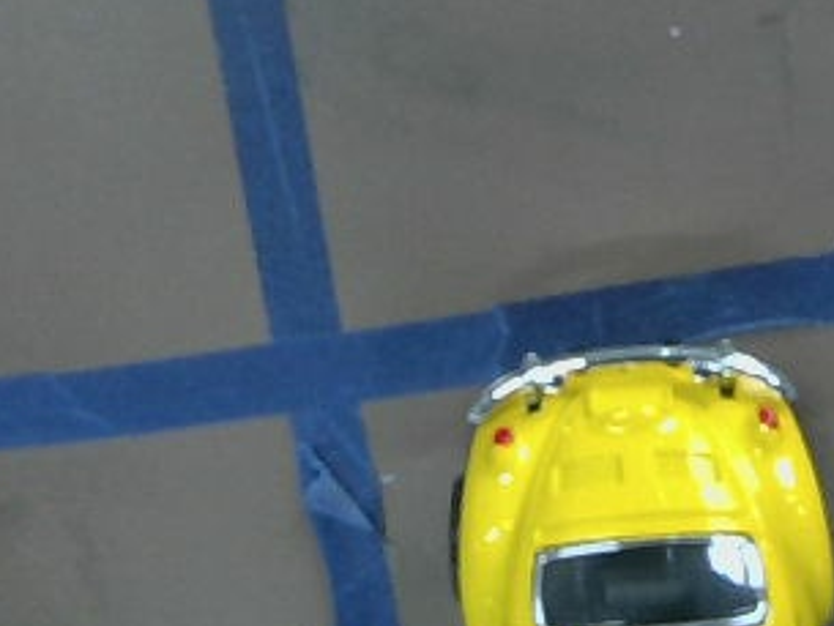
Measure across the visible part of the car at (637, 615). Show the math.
Actual size ~ 4.5 cm
Edges: (463, 617), (830, 613)
Size in the image = sqrt((830 - 463)**2 + (617 - 613)**2) = 367 px
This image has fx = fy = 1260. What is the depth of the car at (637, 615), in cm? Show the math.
Depth = focal length * actual size / size in the image = 1260 * 4.5 / 367 = 15.4 cm
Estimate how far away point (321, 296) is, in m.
0.174
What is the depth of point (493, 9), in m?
0.168
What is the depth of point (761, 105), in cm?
16.8
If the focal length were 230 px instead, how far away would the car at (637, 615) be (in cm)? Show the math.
Depth = focal length * actual size / size in the image = 230 * 4.5 / 367 = 2.8 cm
